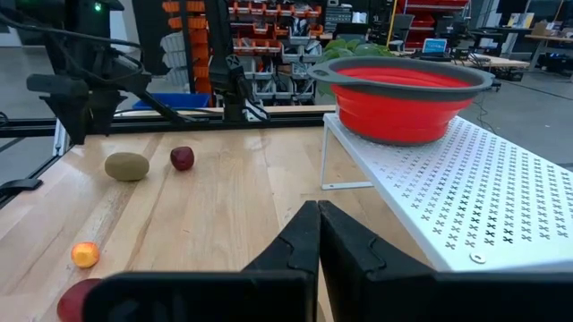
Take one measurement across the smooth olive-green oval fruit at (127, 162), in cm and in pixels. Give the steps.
Actual size ≈ 5.1 cm
Edge pixels: (127, 152), (127, 181)
Size in pixels = 181 − 152 = 29 px
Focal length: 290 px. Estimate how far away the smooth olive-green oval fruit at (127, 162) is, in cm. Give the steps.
Distance = focal length × actual size ÷ size in pixels = 290 × 5.1 ÷ 29 = 51.0 cm
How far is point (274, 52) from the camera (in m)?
2.281
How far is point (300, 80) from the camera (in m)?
2.396
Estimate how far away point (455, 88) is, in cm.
28.6
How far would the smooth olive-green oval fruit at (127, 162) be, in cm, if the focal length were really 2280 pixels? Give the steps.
Distance = focal length × actual size ÷ size in pixels = 2280 × 5.1 ÷ 29 = 401.0 cm
